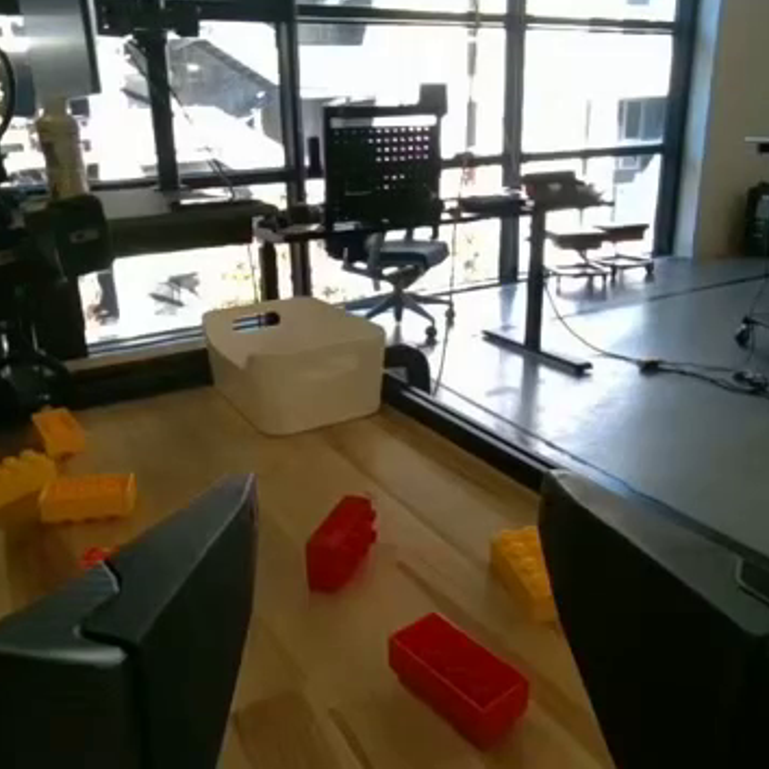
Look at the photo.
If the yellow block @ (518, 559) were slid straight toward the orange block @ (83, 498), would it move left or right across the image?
Left.
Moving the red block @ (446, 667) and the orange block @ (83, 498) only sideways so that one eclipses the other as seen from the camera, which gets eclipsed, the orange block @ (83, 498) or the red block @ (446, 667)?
The orange block.
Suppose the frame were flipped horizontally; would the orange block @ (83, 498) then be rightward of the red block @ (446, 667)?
Yes.
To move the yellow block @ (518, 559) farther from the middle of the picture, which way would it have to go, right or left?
Right.
